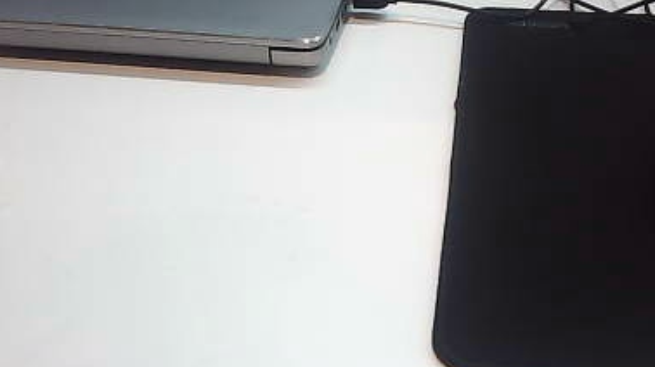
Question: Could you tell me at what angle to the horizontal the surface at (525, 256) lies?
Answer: About 0 degrees.

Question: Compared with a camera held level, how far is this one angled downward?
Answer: About 36 degrees.

